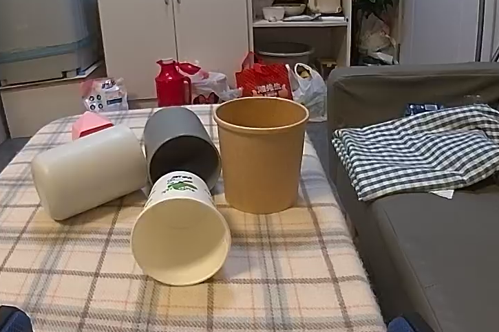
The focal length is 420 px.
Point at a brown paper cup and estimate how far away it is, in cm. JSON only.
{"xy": [259, 129], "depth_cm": 34.8}
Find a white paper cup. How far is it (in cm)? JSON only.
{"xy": [178, 235], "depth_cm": 30.7}
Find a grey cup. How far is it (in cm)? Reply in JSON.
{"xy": [175, 135], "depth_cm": 39.5}
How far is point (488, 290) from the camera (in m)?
0.530
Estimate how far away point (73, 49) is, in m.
1.831
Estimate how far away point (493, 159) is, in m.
0.753
